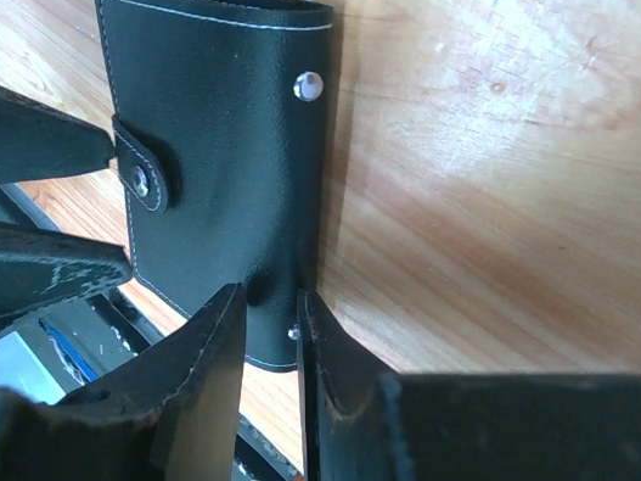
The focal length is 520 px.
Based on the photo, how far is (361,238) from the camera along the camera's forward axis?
0.453ft

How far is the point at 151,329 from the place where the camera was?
0.841 feet

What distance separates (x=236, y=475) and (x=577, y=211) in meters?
0.20

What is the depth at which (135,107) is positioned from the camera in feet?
0.50

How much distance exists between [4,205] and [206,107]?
0.26 metres

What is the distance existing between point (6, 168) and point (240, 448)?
0.503 feet

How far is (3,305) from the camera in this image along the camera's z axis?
13.1cm

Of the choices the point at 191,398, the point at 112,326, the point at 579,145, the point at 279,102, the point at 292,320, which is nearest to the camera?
the point at 191,398

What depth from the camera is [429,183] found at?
0.12 m

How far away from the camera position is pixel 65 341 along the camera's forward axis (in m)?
0.33

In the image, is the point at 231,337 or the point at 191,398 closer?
the point at 191,398

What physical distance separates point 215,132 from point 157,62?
2.6 cm

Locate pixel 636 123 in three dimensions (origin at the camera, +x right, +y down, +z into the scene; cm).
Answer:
(5.3, -2.0, 9.0)

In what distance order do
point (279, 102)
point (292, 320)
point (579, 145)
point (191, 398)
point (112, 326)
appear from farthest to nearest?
point (112, 326), point (292, 320), point (279, 102), point (579, 145), point (191, 398)

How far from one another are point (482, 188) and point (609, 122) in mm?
27

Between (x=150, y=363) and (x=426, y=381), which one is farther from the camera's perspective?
(x=150, y=363)

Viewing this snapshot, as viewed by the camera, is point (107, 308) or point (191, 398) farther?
point (107, 308)

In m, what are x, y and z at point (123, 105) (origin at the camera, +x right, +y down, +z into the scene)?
(-0.061, -0.041, 0.156)

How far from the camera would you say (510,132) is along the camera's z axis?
0.341 feet

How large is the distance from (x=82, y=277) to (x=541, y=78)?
11.7 centimetres

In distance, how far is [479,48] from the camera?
102 millimetres

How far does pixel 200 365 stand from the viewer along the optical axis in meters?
0.09

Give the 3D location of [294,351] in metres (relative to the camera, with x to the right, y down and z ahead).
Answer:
(-0.008, 0.034, 0.161)
